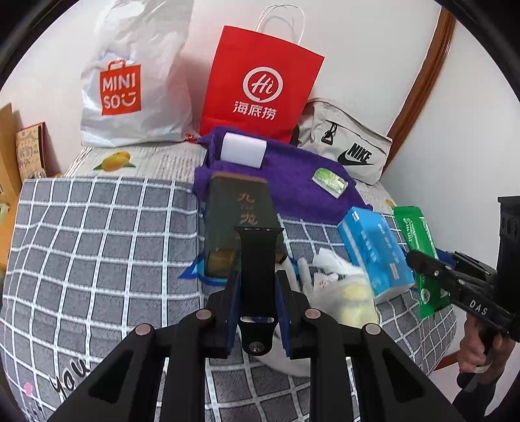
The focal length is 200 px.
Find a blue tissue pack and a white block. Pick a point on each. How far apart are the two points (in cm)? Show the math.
Blue tissue pack: at (373, 250), depth ~ 25.9 cm
White block: at (241, 151), depth ~ 35.6 cm
Gap across the image ~ 26.8 cm
Depth gap = 35.6 - 25.9 = 9.7 cm
Straight-line distance = sqrt(gap across the image**2 + depth gap**2) = sqrt(26.8**2 + 9.7**2) = 28.5 cm
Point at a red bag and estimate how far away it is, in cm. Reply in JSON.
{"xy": [260, 88], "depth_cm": 35.3}
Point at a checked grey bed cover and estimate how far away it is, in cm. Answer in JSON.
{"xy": [97, 247], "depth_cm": 18.6}
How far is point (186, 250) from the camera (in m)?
0.228
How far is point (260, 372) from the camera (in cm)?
16.0
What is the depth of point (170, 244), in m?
0.225
